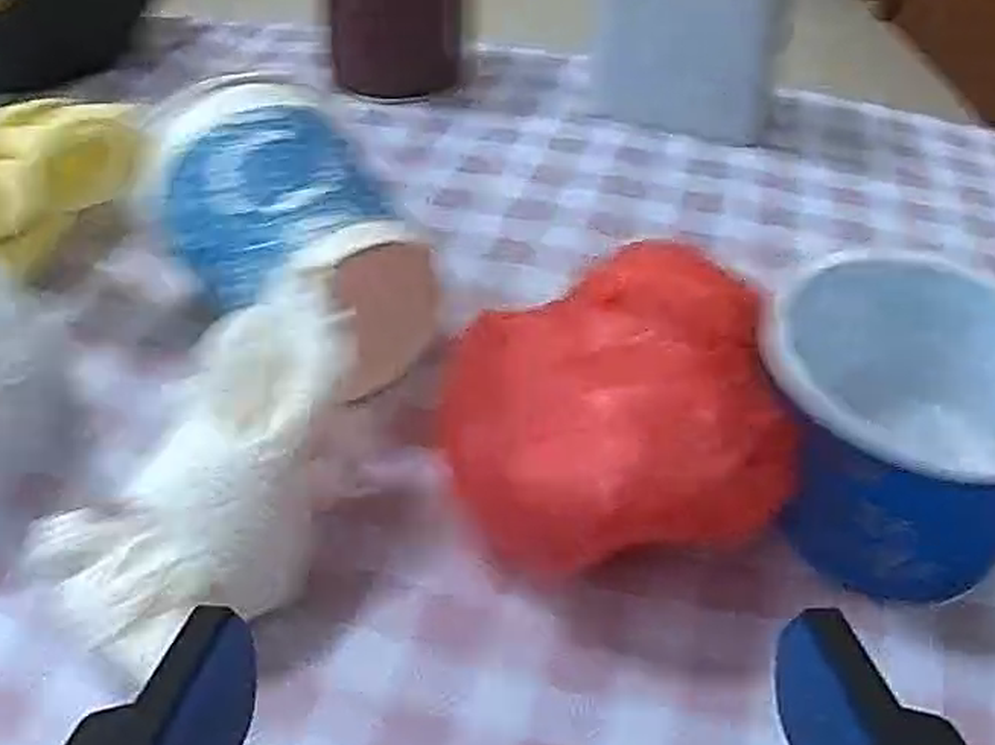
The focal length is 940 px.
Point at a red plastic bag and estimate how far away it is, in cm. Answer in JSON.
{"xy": [616, 417], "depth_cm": 18.0}
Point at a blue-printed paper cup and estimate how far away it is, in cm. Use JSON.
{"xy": [253, 183], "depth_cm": 23.1}
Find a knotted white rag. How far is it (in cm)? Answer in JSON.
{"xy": [210, 520], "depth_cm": 17.8}
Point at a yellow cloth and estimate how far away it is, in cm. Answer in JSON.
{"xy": [8, 183], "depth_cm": 25.2}
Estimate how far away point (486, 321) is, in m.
0.216
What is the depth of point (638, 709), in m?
0.182
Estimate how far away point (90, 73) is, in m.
0.431
